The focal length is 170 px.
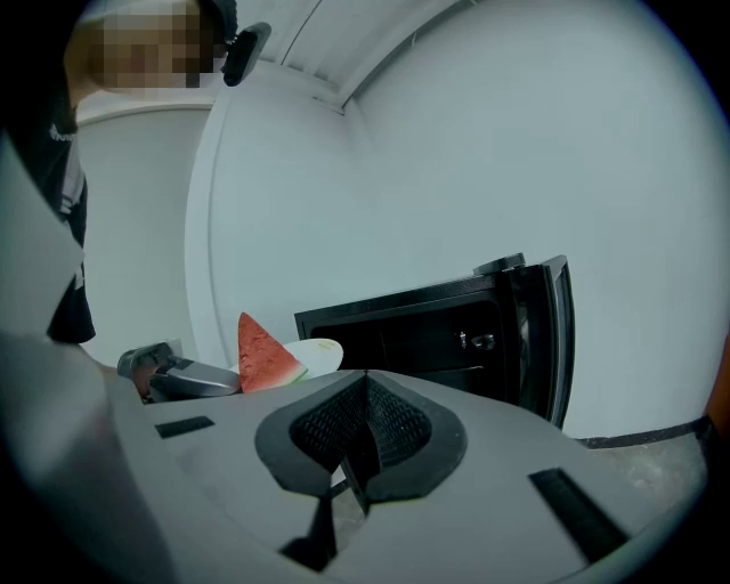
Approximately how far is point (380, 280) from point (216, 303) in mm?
839

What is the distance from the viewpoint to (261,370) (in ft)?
0.372

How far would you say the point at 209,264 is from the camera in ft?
1.664

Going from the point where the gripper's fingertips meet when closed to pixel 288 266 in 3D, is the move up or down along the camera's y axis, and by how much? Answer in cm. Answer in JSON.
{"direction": "up", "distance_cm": 16.3}

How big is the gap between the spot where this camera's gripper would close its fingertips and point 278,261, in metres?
0.711

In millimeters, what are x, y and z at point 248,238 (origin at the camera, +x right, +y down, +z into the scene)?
(-491, -217, 614)

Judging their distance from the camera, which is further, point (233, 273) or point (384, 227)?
point (384, 227)

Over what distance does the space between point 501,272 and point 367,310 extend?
0.203 m

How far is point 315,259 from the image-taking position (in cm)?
79.9

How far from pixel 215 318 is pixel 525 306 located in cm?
81.1

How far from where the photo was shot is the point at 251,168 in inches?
25.08

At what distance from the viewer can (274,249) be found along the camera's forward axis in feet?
2.233

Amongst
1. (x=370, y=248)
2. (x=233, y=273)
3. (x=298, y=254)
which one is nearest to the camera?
(x=233, y=273)

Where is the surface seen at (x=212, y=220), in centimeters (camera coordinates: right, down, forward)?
(-61.7, -28.4, 52.4)

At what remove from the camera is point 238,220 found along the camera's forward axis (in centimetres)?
59.4

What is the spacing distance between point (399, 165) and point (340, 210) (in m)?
0.458

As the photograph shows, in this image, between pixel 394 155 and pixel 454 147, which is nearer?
pixel 454 147

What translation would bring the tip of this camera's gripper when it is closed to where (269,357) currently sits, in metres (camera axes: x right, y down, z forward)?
(-0.069, -0.001, 0.012)

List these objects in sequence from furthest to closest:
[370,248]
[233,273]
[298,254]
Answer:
1. [370,248]
2. [298,254]
3. [233,273]

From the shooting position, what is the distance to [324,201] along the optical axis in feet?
2.884

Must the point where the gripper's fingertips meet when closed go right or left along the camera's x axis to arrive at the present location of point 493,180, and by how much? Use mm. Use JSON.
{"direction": "right", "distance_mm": 570}

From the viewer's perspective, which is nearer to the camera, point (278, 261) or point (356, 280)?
point (278, 261)

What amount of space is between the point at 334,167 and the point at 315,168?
6.18 inches

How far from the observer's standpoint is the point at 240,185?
1.975 feet

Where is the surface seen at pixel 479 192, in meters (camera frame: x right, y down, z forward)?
(0.518, -0.458, 0.646)

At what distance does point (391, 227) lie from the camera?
40.05 inches

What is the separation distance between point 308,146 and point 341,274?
85.4 cm
